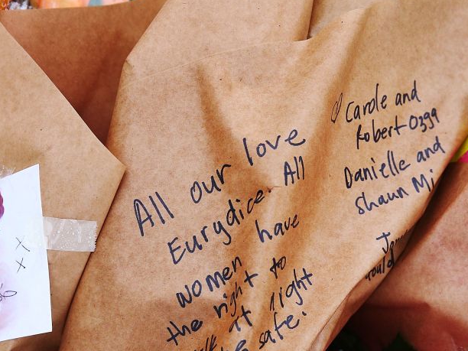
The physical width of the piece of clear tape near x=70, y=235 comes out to 2 cm.
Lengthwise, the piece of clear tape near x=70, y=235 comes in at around 3 cm.
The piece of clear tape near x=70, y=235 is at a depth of 51 cm.
